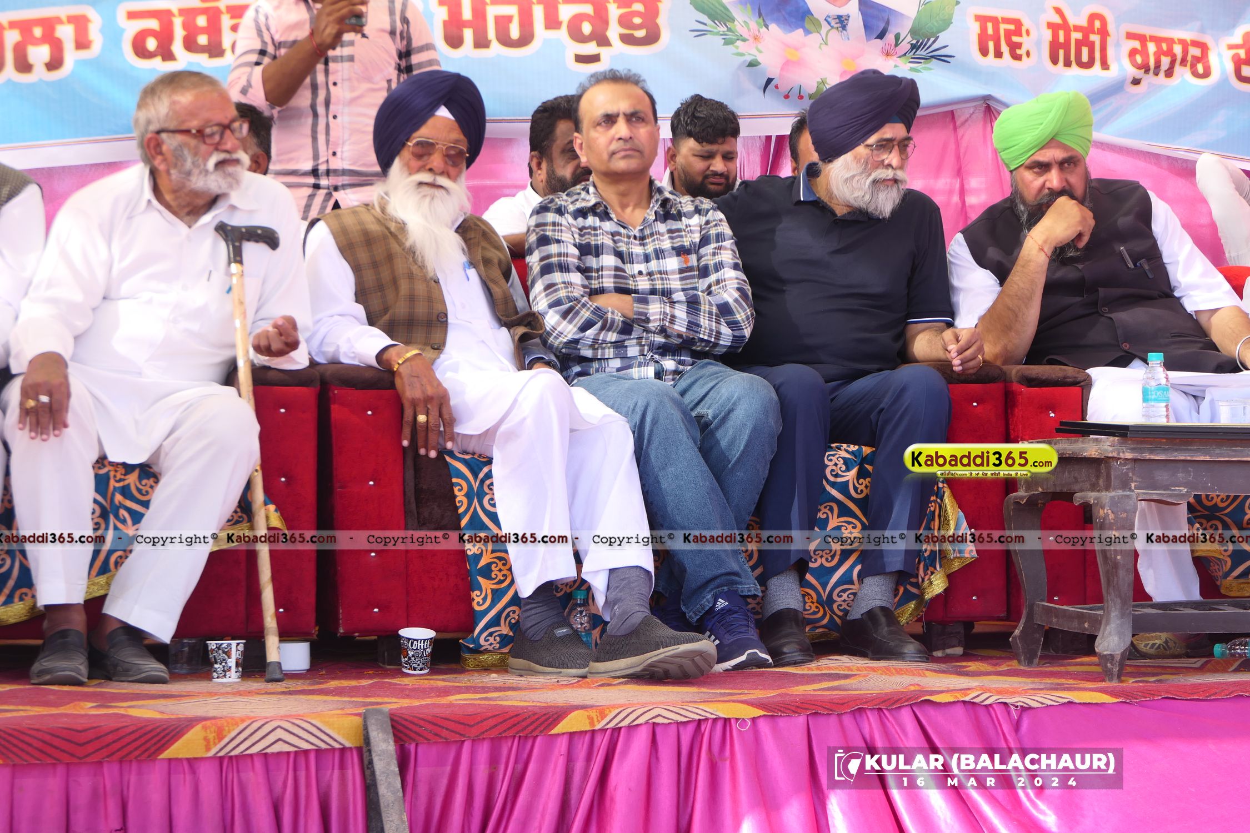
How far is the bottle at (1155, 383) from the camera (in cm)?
655.0
